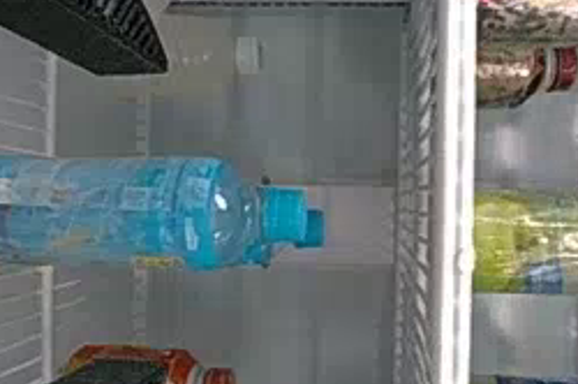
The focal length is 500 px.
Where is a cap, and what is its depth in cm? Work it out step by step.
Position in the image: (285, 200)
Endpoints: (284, 188), (284, 241)
Span in the image = 241 − 188 = 53 px
True span ≈ 3.0 cm
Depth = focal length × true span / span in the image = 500 × 3.0 / 53 = 28.3 cm
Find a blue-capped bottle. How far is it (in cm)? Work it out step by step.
Position in the image: (26, 209)
Endpoints: (119, 259), (120, 159)
Span in the image = √((120 − 119)² + (259 − 159)²) = 100 px
True span ≈ 5.4 cm
Depth = focal length × true span / span in the image = 500 × 5.4 / 100 = 27.0 cm
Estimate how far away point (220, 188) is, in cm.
26.7
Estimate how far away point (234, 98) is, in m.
0.562
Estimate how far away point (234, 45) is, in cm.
39.8
